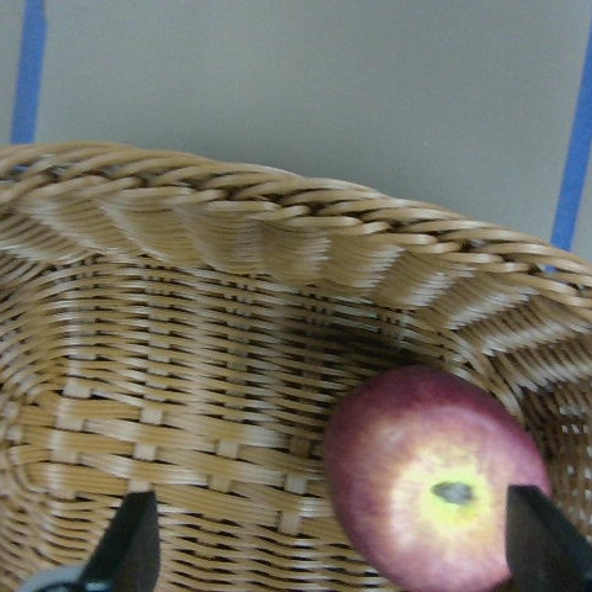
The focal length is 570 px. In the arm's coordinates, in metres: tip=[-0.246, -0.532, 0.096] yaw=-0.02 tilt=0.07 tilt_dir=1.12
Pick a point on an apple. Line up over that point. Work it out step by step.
Apple: at (424, 453)
Spot straight below the gripper: (309, 427)
Gap right in the picture ≈ 0.033 m
Gap up in the picture ≈ 0.007 m (as if seen from straight overhead; perspective puts the point's pixel below the landing spot)
Picture right, in the arm's axes = (cos(yaw), sin(yaw)) = (cos(-0.02), sin(-0.02)) = (1.000, -0.020)
Picture up, in the arm's axes = (-sin(yaw), cos(yaw)) = (0.020, 1.000)
Move = gap right × picture right + gap up × picture up = 0.033 × (1.000, -0.020) + 0.007 × (0.020, 1.000) = (0.033, 0.006) m
New position = tip + move = (-0.246, -0.532) + (0.033, 0.006) = (-0.213, -0.526) m
Distance to move = √(0.033² + 0.006²) = 0.034 m
Lined up before moving (within 0.02 m)? 0.034 ≥ 0.02, so no
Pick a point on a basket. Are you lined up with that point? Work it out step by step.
Basket: at (123, 320)
Spot straight below the gripper: (309, 427)
Gap right in the picture ≈ -0.075 m
Gap up in the picture ≈ 0.047 m
Picture right, in the arm's axes = (cos(yaw), sin(yaw)) = (cos(-0.02), sin(-0.02)) = (1.000, -0.020)
Picture up, in the arm's axes = (-sin(yaw), cos(yaw)) = (0.020, 1.000)
Move = gap right × picture right + gap up × picture up = -0.075 × (1.000, -0.020) + 0.047 × (0.020, 1.000) = (-0.074, 0.049) m
New position = tip + move = (-0.246, -0.532) + (-0.074, 0.049) = (-0.320, -0.483) m
Distance to move = √((-0.074)² + 0.049²) = 0.089 m
Lined up (within 0.02 m)? 0.089 ≥ 0.02, so no
